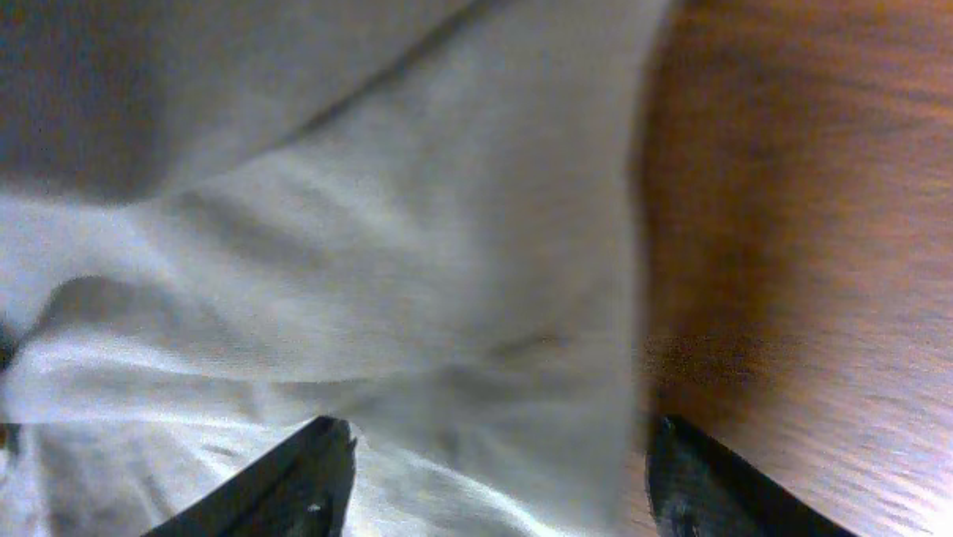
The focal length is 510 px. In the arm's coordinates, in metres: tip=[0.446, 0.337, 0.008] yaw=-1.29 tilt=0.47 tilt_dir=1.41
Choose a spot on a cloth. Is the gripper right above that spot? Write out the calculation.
Cloth: pixel (317, 199)
Where the gripper would land: (529, 402)
Offset right in the picture ≈ -0.053 m
Offset up in the picture ≈ 0.039 m
Picture right, in the arm's axes = (cos(yaw), sin(yaw)) = (cos(-1.29), sin(-1.29)) = (0.277, -0.961)
Picture up, in the arm's axes = (-sin(yaw), cos(yaw)) = (0.961, 0.277)
Move = offset right × picture right + offset up × picture up = -0.053 × (0.277, -0.961) + 0.039 × (0.961, 0.277) = (0.023, 0.062) m
New position = tip + move = (0.446, 0.337) + (0.023, 0.062) = (0.469, 0.399) m
Distance to move = √(0.023² + 0.062²) = 0.066 m
Lined up (within 0.02 m)? 0.066 ≥ 0.02, so no
